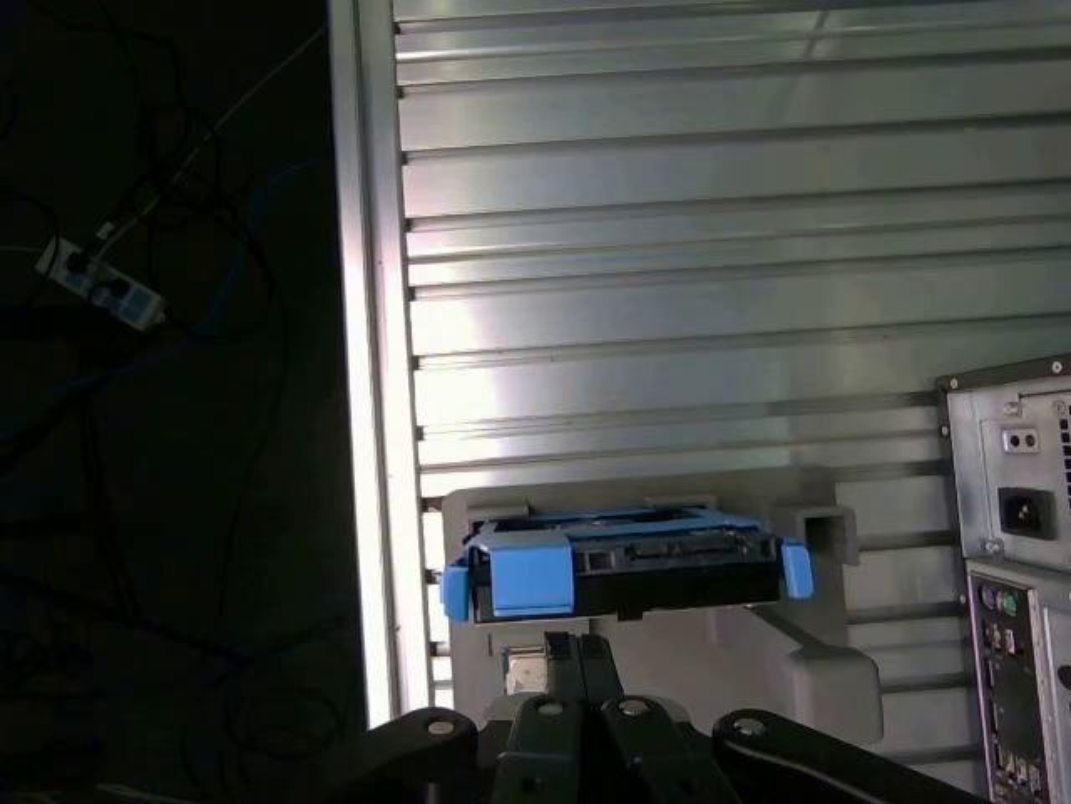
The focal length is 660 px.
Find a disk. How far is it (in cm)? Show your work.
Location: (626, 580)
Endpoints: (444, 574), (805, 553)
Size in pixels = √((805 - 444)² + (574 - 553)²) = 362 px
True size ≈ 11.2 cm
Distance from the camera = focal length × true size / size in pixels = 660 × 11.2 / 362 = 20.4 cm
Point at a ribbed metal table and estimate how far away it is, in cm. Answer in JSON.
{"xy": [670, 253], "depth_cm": 38.0}
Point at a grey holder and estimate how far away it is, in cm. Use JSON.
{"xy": [827, 662], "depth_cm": 22.6}
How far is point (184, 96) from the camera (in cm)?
122.5
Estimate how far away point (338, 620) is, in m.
1.17
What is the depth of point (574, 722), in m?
0.11
